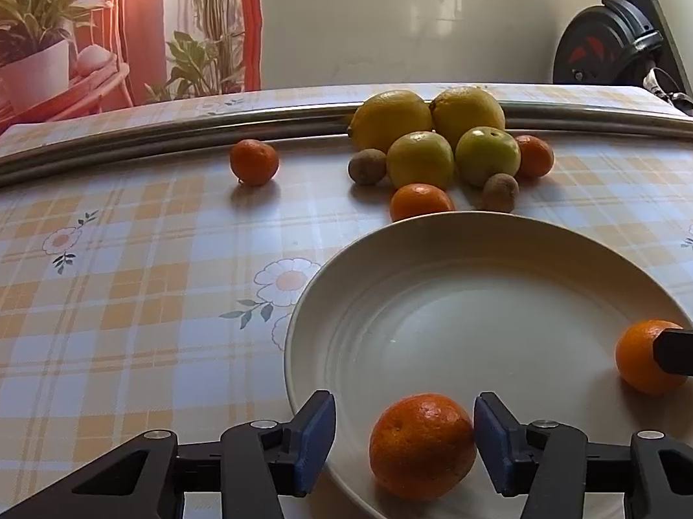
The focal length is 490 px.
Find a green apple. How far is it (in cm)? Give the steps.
Pixel: (418, 156)
Endpoints: (386, 160), (454, 160)
Apparent size = 454 − 386 = 68 px
True size ≈ 4.5 cm
Distance = focal length × true size ÷ apparent size = 490 × 4.5 ÷ 68 = 32.4 cm
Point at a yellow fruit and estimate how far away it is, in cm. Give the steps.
Pixel: (390, 115)
Endpoints: (351, 138), (424, 101)
Apparent size = √((424 − 351)² + (138 − 101)²) = 82 px
True size ≈ 6.2 cm
Distance = focal length × true size ÷ apparent size = 490 × 6.2 ÷ 82 = 37.0 cm
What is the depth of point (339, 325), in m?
0.224
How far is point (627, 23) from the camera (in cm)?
106.3
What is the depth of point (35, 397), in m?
0.187
